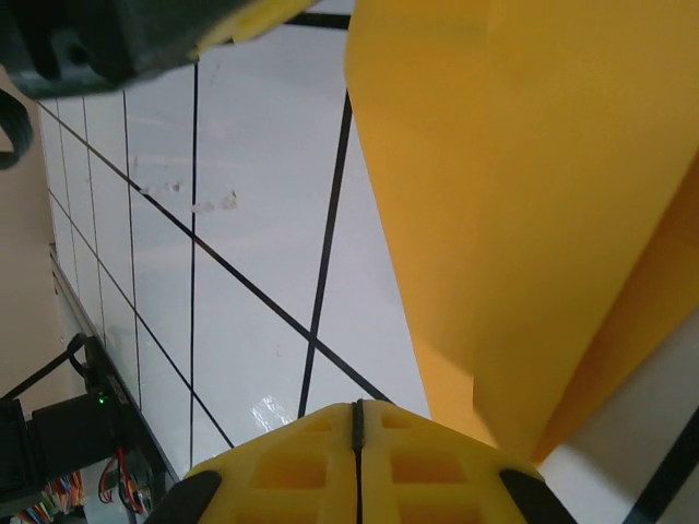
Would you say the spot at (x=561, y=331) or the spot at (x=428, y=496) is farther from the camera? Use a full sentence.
When the spot at (x=561, y=331) and the spot at (x=428, y=496) are compared by camera distance, the farther is the spot at (x=561, y=331).
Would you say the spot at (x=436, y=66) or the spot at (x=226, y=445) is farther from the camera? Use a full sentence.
When the spot at (x=436, y=66) and the spot at (x=226, y=445) are compared by camera distance, the farther is the spot at (x=226, y=445).
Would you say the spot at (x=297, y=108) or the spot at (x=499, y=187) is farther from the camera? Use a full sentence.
When the spot at (x=297, y=108) and the spot at (x=499, y=187) are compared by camera distance, the farther is the spot at (x=297, y=108).
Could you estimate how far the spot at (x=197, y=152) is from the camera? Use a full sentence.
From where the picture was taken, the spot at (x=197, y=152) is about 19.6 cm away.
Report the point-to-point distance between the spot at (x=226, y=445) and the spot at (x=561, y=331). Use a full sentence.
The distance separating the spot at (x=226, y=445) and the spot at (x=561, y=331) is roughly 20.1 cm.
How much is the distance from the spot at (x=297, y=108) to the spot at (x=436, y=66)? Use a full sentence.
The actual distance between the spot at (x=297, y=108) and the spot at (x=436, y=66) is close to 5.4 cm.
